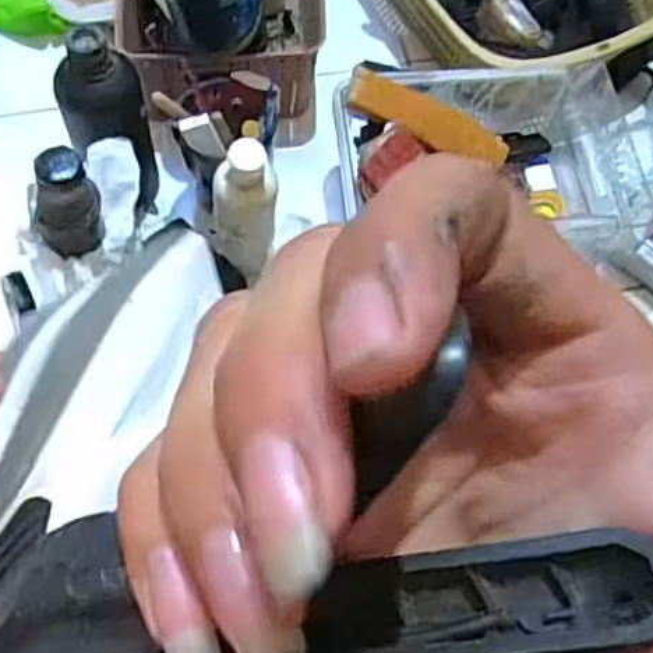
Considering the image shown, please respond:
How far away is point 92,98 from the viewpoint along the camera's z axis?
60.7cm

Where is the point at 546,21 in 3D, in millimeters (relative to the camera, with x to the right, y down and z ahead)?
(232, -321, 816)

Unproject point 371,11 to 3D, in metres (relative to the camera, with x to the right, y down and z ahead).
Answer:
(0.050, -0.343, 0.845)

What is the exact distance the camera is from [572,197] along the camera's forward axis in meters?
0.755

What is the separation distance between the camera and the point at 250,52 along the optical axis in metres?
0.690

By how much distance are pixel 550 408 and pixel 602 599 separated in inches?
1.14

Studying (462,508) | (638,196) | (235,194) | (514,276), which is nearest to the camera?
(514,276)

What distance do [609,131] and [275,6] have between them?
1.194 ft

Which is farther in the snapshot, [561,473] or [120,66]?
[120,66]

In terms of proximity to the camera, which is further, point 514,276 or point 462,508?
point 462,508

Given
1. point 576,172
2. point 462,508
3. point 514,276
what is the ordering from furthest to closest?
point 576,172, point 462,508, point 514,276

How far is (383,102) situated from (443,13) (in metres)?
0.151

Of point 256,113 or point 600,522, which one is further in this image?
point 256,113

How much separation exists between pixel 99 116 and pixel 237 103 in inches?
4.30

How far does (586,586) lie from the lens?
0.408ft

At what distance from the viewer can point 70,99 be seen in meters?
0.610

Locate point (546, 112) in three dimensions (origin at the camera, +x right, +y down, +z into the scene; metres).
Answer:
(0.211, -0.205, 0.748)

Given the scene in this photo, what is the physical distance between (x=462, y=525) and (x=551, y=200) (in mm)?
637

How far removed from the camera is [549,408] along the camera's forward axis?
12.7 centimetres

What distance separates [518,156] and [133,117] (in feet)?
1.190

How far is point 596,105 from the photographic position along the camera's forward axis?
2.362ft

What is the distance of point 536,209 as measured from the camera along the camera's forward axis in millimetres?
738

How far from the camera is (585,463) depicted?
0.127 m
